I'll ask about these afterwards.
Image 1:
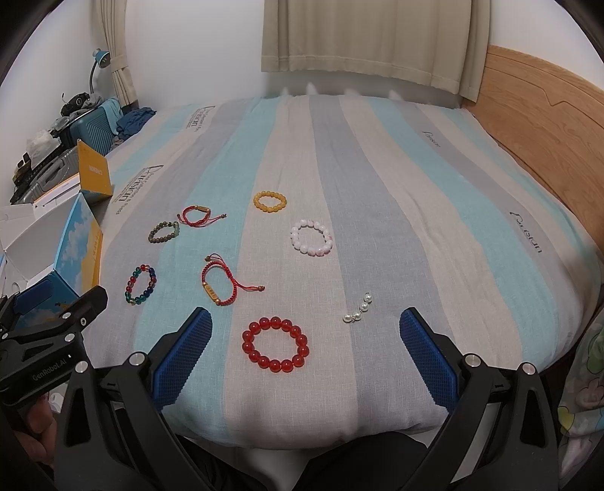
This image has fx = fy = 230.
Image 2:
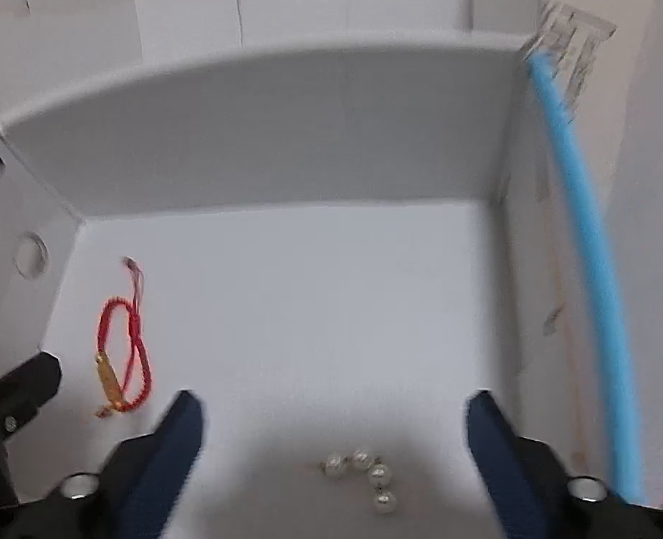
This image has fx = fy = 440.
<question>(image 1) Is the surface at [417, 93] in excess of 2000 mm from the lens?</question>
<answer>no</answer>
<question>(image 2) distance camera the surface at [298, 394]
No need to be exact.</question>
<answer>approximately 234 mm</answer>
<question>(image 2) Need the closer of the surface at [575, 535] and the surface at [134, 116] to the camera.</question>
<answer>the surface at [575, 535]</answer>
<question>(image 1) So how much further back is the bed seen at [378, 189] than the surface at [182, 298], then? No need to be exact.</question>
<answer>approximately 190 mm</answer>
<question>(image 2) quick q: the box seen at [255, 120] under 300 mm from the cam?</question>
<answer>yes</answer>
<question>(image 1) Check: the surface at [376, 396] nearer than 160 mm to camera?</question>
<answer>no</answer>
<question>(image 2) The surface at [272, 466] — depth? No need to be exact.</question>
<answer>approximately 217 mm</answer>
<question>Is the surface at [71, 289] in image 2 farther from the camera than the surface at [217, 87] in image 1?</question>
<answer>no</answer>
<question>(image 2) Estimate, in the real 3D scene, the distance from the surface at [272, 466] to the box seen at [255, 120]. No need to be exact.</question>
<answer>approximately 188 mm</answer>
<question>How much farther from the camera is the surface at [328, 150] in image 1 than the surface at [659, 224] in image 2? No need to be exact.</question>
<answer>389 mm</answer>
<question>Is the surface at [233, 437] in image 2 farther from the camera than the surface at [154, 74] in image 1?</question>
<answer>no</answer>
